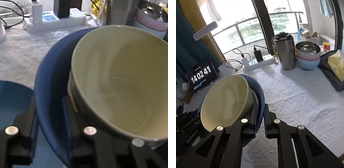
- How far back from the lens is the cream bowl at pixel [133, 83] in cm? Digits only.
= 17.7
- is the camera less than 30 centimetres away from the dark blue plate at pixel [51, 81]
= Yes.
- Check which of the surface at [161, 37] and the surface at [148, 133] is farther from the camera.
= surface at [161, 37]
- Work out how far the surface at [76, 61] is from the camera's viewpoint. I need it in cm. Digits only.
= 12.4
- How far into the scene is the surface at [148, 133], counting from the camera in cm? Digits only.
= 13.7
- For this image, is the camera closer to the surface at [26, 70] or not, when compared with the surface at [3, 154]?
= No.
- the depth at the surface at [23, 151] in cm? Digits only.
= 7.1
